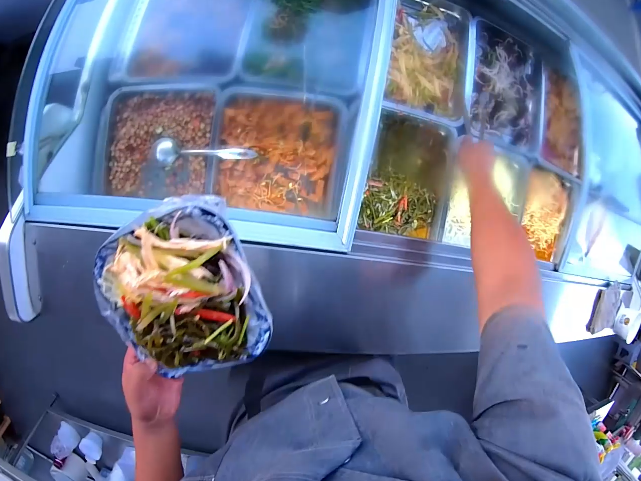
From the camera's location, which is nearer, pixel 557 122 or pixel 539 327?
pixel 539 327

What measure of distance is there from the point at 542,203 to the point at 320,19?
0.847 metres

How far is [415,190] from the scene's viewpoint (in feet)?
2.391

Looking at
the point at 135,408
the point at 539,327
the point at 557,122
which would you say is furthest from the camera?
the point at 557,122

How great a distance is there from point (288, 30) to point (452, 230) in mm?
679

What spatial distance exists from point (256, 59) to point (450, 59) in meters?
0.523

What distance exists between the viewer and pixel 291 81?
62.0 centimetres

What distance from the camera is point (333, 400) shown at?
0.330 metres

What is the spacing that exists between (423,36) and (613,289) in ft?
3.373

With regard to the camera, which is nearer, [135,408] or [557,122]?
[135,408]

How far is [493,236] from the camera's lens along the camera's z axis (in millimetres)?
387

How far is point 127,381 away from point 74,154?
1.855 ft

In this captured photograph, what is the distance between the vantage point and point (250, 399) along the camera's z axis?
45.4cm

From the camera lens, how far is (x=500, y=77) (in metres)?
0.695

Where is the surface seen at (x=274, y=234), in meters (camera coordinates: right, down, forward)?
(-0.071, -0.009, 0.478)

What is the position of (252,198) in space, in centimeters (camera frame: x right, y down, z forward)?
(-15.1, -9.5, 67.7)

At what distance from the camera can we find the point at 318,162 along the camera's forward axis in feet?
2.244

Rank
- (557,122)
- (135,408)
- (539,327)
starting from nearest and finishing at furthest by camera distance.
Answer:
(539,327) → (135,408) → (557,122)

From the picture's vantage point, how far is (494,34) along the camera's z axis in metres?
0.672

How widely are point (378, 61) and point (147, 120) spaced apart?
20.34 inches

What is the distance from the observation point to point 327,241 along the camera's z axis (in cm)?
50.9

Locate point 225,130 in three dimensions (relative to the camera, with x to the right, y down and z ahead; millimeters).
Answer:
(-213, -246, 636)
